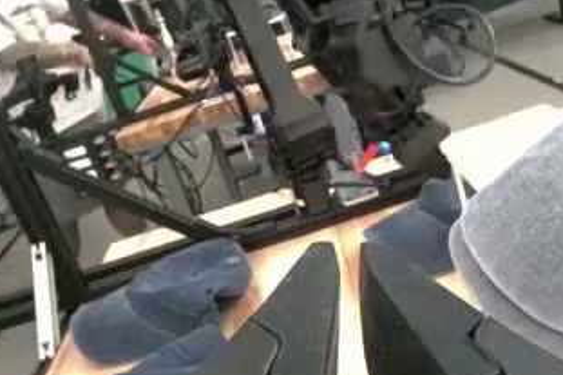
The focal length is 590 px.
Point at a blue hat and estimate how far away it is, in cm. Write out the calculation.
Pixel: (174, 296)
Edge pixels: (74, 342), (247, 264)
Span in pixels = √((247 - 74)² + (342 - 264)²) = 190 px
Physical span ≈ 21.5 cm
Depth = focal length · physical span / span in pixels = 590 · 21.5 / 190 = 66.8 cm
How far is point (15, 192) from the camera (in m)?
0.75
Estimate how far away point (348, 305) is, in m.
0.61
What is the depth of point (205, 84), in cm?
185.4
